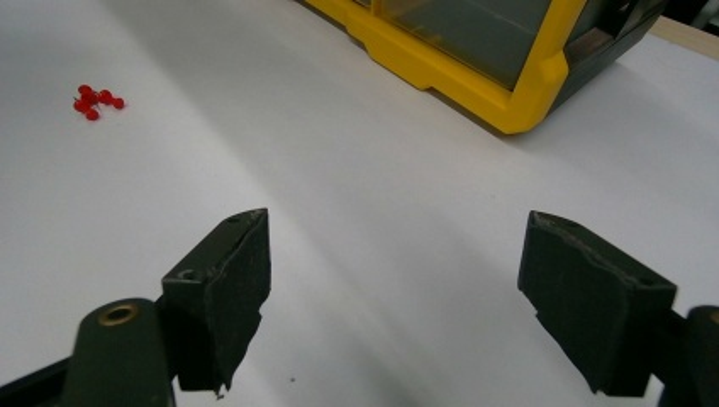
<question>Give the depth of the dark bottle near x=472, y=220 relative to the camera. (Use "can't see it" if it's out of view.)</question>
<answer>can't see it</answer>
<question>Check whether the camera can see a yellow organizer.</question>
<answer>Yes.</answer>
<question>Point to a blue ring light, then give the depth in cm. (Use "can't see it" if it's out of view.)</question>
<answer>can't see it</answer>
